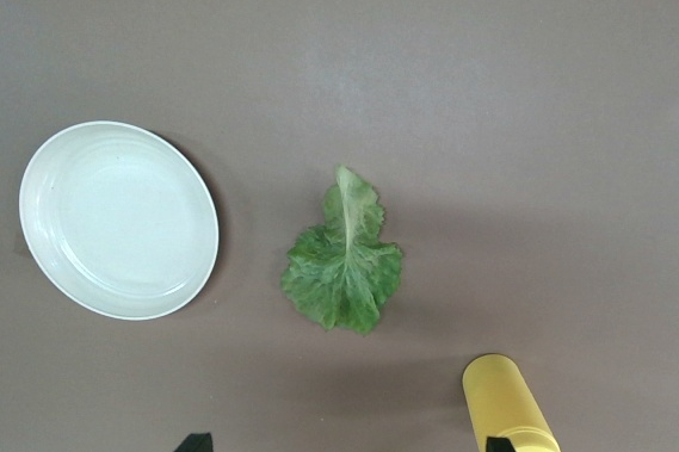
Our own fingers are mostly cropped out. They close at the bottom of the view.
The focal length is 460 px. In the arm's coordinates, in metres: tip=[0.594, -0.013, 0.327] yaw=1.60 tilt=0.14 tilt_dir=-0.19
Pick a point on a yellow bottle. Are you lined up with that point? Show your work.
Yellow bottle: pixel (516, 421)
Spot straight below the gripper: (380, 261)
Offset right in the image ≈ 0.113 m
Offset up in the image ≈ -0.109 m
Image right, in the arm's axes = (cos(yaw), sin(yaw)) = (cos(1.60), sin(1.60)) = (-0.029, 1.000)
Image up, in the arm's axes = (-sin(yaw), cos(yaw)) = (-1.000, -0.029)
Move = offset right × image right + offset up × image up = 0.113 × (-0.029, 1.000) + (-0.109) × (-1.000, -0.029) = (0.106, 0.116) m
Goal = tip + move = (0.594, -0.013) + (0.106, 0.116) = (0.700, 0.103) m
Distance to move = √(0.106² + 0.116²) = 0.157 m
Lined up (within 0.02 m)? 0.157 ≥ 0.02, so no
